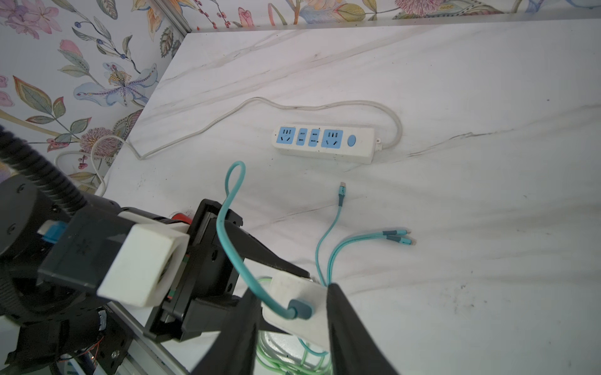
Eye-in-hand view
Give the straight-line distance between the strip at (322, 143) and the tool tip.
[A] 30.3 cm [B] 10.4 cm [C] 17.8 cm
[A] 30.3 cm
